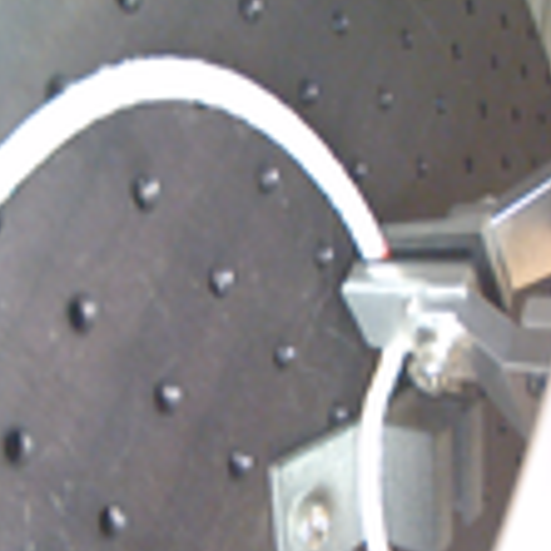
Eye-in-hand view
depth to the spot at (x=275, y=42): 0.14 meters
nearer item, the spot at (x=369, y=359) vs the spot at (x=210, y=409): The spot at (x=210, y=409)
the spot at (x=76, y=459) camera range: 0.10 meters
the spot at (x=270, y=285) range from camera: 0.14 meters
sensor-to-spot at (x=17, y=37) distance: 0.10 meters
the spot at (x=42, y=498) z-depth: 0.10 meters
